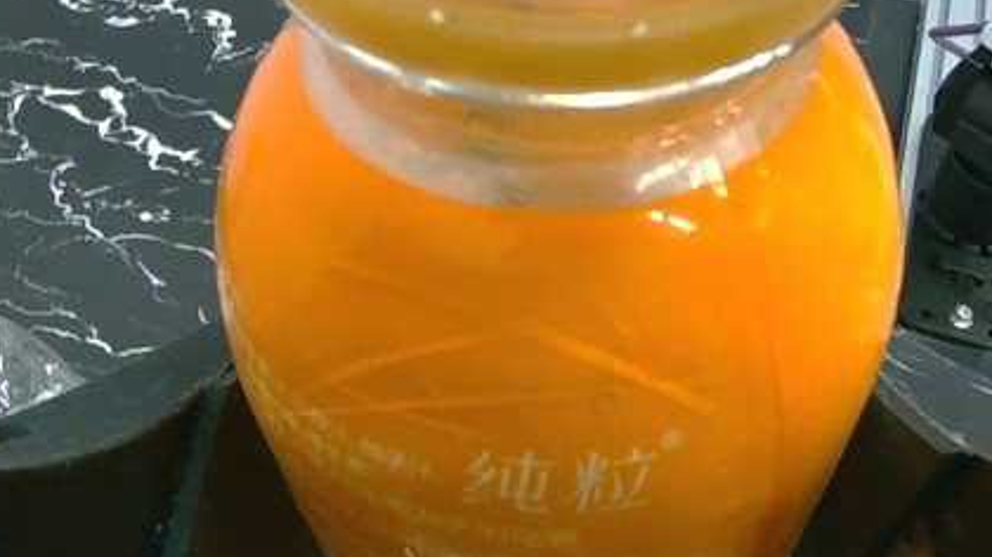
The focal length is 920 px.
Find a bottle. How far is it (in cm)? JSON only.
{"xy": [563, 227], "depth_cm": 6.4}
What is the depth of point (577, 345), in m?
0.07
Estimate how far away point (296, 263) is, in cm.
7.0
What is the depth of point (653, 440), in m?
0.07
